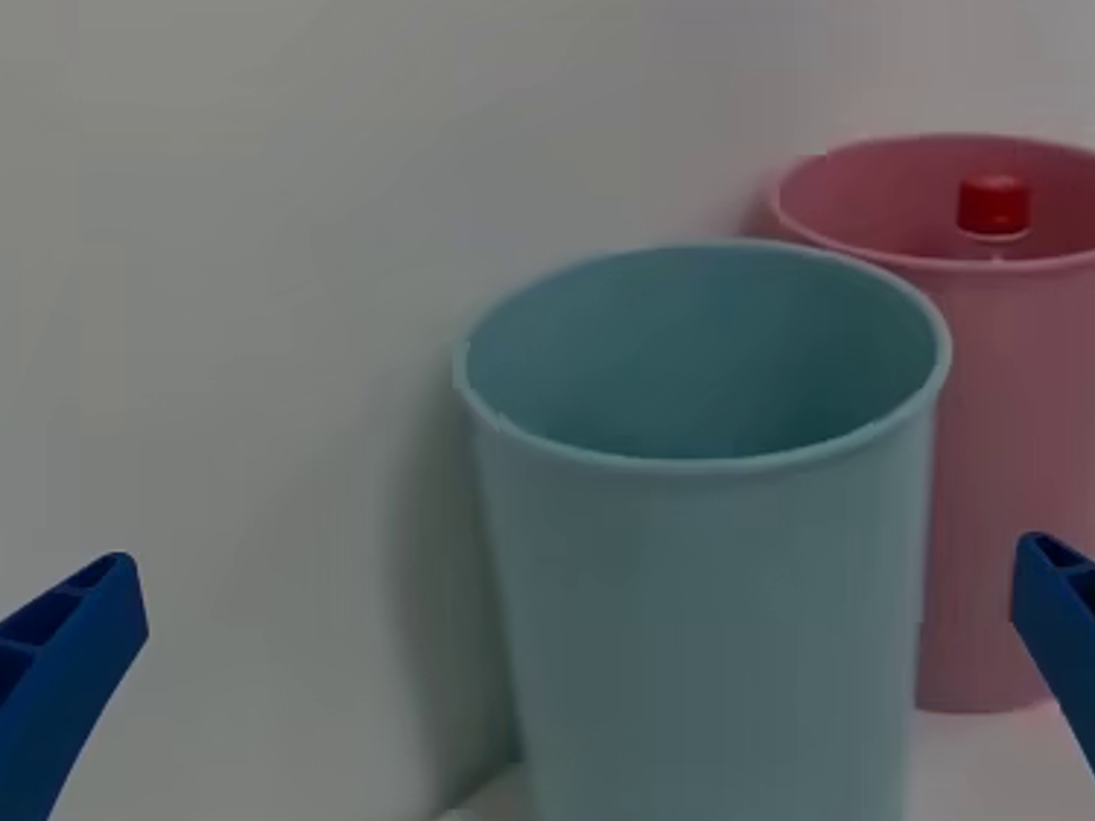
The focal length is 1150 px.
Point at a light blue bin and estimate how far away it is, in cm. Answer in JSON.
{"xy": [705, 603], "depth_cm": 34.1}
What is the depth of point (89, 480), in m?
0.353
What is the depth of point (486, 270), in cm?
43.9
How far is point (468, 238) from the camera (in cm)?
43.0
